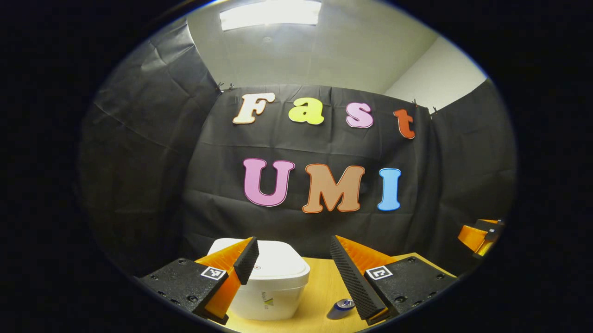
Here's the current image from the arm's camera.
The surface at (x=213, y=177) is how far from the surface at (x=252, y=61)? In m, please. The Euclidean distance from the surface at (x=252, y=61) to the surface at (x=213, y=177) measures 2.006 m.
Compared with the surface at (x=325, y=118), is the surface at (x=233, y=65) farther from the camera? Yes
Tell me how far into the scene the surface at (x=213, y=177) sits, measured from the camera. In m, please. Seen from the camera, the surface at (x=213, y=177) lies at a depth of 0.766 m.
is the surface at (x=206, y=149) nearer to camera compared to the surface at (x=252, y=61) Yes
